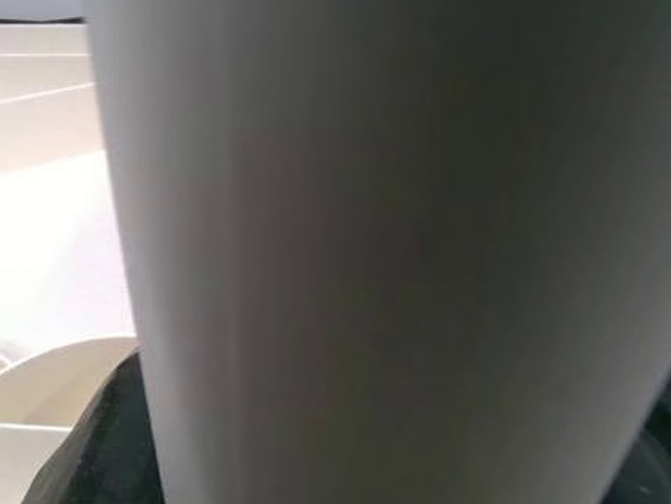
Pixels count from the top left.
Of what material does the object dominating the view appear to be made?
Possibly metal or smooth plastic.
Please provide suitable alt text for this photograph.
A close, blurred view of a smooth grey surface, with bright, pale shapes at the left and dark shapes in the lower corners.
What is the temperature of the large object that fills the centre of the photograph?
The photograph does not reveal the temperature of that object.
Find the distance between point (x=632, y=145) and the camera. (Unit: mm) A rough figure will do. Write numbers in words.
forty-six millimetres
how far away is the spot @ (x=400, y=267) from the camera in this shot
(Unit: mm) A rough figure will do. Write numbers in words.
forty-nine millimetres
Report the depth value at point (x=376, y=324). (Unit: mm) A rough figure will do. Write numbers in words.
fifty-one millimetres
